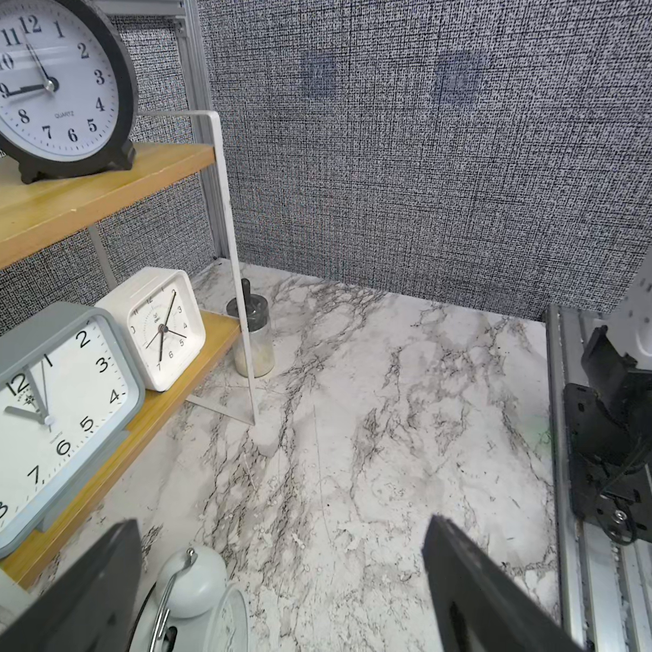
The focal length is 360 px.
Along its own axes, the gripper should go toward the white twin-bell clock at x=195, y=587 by 2 inches to the left and 6 inches down.
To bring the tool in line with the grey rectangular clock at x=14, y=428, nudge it left.
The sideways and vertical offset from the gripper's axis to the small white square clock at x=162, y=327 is 4 inches to the left and 2 inches down.
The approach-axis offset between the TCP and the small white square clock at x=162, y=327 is 9 inches.
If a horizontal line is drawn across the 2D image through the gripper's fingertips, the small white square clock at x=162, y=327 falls above it.
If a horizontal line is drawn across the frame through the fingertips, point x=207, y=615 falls below it.
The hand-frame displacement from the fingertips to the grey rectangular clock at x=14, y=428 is 7 inches to the left, 3 inches down and 5 inches forward.
